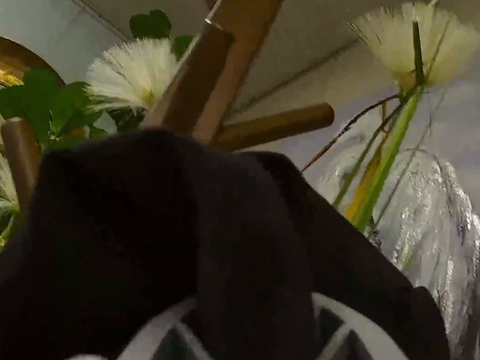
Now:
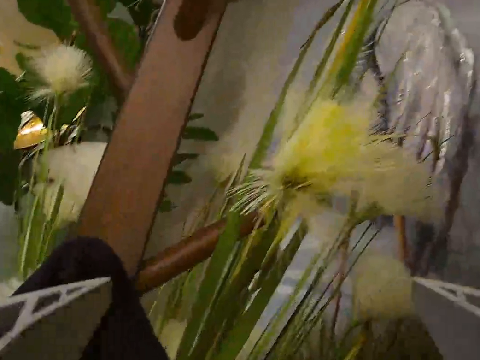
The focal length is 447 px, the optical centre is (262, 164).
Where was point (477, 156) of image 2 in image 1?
out of view
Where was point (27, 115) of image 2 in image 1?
out of view
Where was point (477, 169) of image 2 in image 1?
out of view
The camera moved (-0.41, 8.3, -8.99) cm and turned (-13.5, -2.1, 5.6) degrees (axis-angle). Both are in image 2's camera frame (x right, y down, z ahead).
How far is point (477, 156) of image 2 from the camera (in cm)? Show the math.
Same point in image 1: out of view, so can't triangulate
Depth ≈ 64.5 cm
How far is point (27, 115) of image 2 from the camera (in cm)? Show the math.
Same point in image 1: out of view, so can't triangulate
Depth ≈ 125.6 cm
